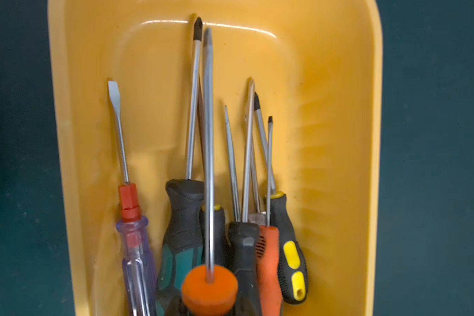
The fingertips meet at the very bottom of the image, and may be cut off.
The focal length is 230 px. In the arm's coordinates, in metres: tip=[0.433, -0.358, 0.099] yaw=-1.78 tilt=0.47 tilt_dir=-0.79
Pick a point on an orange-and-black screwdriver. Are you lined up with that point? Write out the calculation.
Orange-and-black screwdriver: pixel (209, 287)
Where the gripper would land: (212, 312)
Offset right in the picture ≈ -0.005 m
Offset up in the picture ≈ 0.017 m
Picture right, in the arm's axes = (cos(yaw), sin(yaw)) = (cos(-1.78), sin(-1.78)) = (-0.208, -0.978)
Picture up, in the arm's axes = (-sin(yaw), cos(yaw)) = (0.978, -0.208)
Move = offset right · picture right + offset up · picture up = -0.005 · (-0.208, -0.978) + 0.017 · (0.978, -0.208) = (0.018, 0.001) m
Target = tip + move = (0.433, -0.358) + (0.018, 0.001) = (0.451, -0.357) m
Length of the move = √(0.018² + 0.001²) = 0.018 m
Lined up (within 0.02 m)? 0.018 < 0.02, so yes
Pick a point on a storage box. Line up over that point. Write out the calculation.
Storage box: pixel (350, 157)
Where the gripper would land: (212, 312)
Offset right in the picture ≈ 0.094 m
Offset up in the picture ≈ 0.060 m
Picture right, in the arm's axes = (cos(yaw), sin(yaw)) = (cos(-1.78), sin(-1.78)) = (-0.208, -0.978)
Picture up, in the arm's axes = (-sin(yaw), cos(yaw)) = (0.978, -0.208)
Move = offset right · picture right + offset up · picture up = 0.094 · (-0.208, -0.978) + 0.060 · (0.978, -0.208) = (0.039, -0.104) m
Target = tip + move = (0.433, -0.358) + (0.039, -0.104) = (0.472, -0.462) m
Length of the move = √(0.039² + (-0.104)²) = 0.111 m
Already lined up (within 0.02 m)? 0.111 ≥ 0.02, so no
